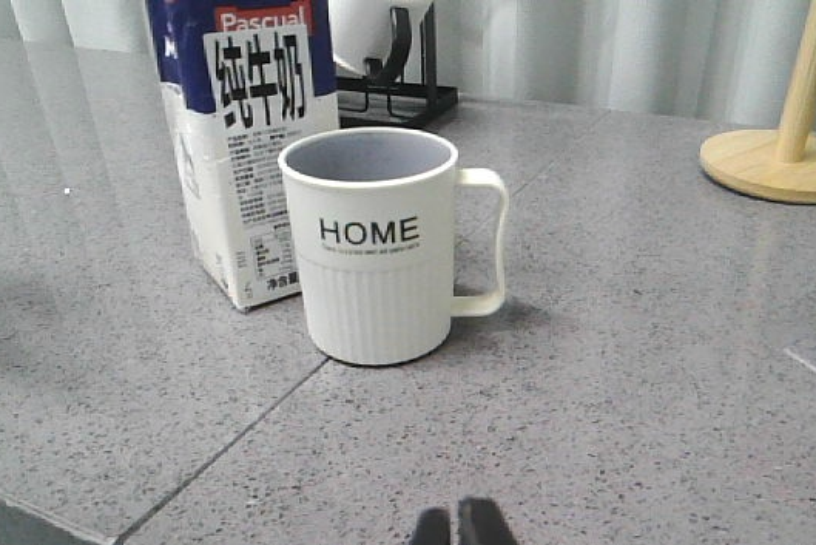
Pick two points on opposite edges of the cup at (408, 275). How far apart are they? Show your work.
Physical size ≈ 11.5 cm
Endpoints: (384, 127), (422, 355)
Apparent size = √((422 - 384)² + (355 - 127)²) = 231 px
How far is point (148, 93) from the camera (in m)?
0.79
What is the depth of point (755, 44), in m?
0.70
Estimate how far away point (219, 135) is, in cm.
36.4
